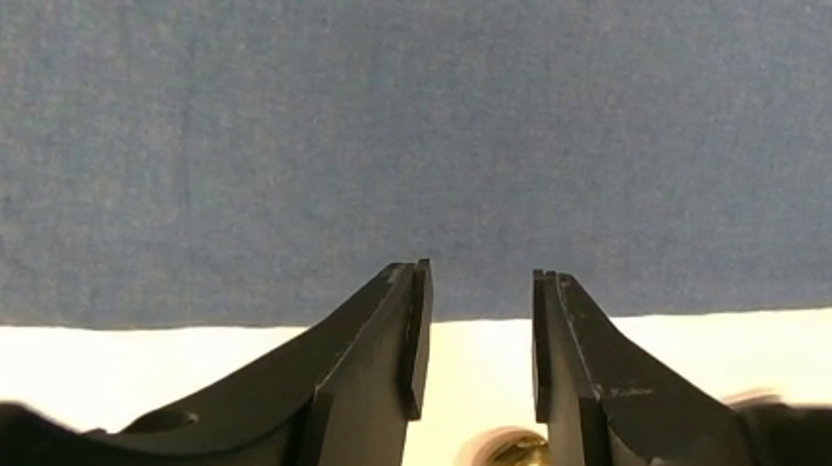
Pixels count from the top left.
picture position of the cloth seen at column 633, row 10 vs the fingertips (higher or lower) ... Higher
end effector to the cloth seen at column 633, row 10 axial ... 19 cm
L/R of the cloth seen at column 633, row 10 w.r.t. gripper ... Right
